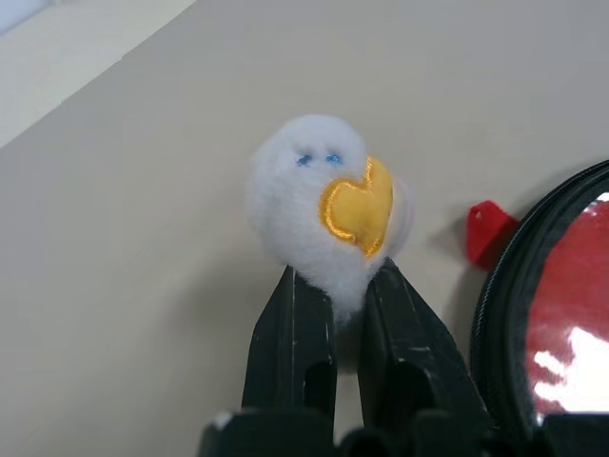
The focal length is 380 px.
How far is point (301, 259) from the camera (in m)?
0.07
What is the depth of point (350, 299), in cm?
7.3
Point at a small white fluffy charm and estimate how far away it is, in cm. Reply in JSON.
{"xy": [324, 207], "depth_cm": 7.6}
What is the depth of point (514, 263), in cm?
13.1
